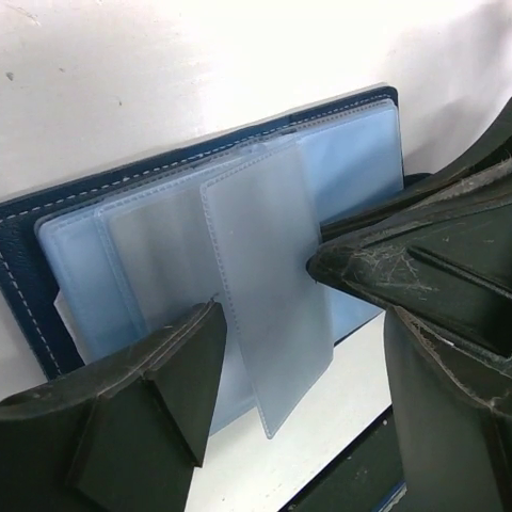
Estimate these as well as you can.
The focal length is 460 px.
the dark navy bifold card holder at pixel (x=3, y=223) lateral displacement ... 7cm left
